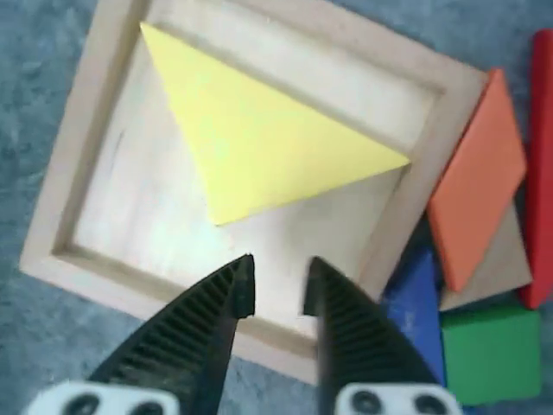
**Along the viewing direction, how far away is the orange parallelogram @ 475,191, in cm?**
13.3

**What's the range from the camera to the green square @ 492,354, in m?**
0.148

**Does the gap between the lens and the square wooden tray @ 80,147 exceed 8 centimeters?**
Yes

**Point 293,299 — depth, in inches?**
5.9

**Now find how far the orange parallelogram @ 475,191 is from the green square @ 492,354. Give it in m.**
0.064

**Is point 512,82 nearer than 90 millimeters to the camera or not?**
No

